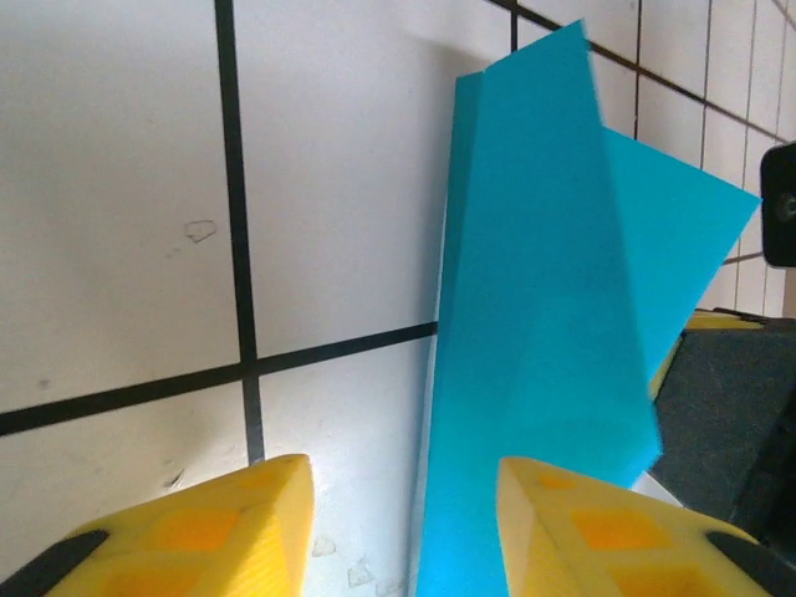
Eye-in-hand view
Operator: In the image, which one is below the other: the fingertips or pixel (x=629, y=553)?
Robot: pixel (x=629, y=553)
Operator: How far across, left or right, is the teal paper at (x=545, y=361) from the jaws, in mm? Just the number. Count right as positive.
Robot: +34
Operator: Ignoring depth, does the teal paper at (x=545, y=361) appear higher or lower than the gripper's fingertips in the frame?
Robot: higher
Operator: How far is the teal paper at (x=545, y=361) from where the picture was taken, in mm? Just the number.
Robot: 116
